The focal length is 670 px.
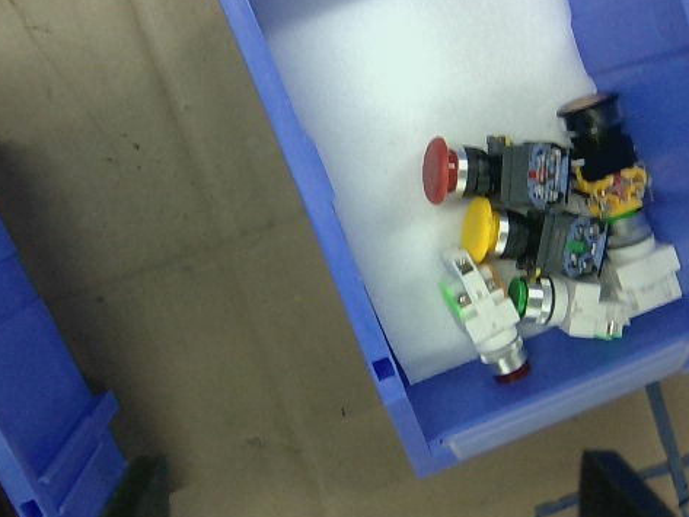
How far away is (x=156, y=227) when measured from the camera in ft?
1.360

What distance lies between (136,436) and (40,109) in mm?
213

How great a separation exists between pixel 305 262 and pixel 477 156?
0.125 metres

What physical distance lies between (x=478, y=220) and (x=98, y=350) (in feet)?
0.815

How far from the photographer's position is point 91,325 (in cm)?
42.1

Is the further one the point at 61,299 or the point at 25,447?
the point at 61,299

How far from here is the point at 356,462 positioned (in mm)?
452

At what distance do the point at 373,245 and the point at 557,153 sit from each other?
11.9 cm

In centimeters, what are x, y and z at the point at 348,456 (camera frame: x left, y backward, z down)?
(-0.3, -45.1, 13.0)

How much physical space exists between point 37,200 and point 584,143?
320 mm

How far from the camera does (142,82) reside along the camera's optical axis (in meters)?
0.395

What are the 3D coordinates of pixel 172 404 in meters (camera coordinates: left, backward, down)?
(0.111, -0.435, 0.094)

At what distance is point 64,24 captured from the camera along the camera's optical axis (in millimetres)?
381

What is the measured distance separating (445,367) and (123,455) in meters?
0.214

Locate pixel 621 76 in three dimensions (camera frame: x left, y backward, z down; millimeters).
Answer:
(-150, -364, -99)

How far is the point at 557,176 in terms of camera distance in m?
0.370

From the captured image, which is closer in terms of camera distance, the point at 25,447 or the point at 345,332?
the point at 25,447

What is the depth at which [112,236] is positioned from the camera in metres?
0.413

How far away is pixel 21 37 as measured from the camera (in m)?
0.380

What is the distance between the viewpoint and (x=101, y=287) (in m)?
0.418

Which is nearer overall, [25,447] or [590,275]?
[25,447]
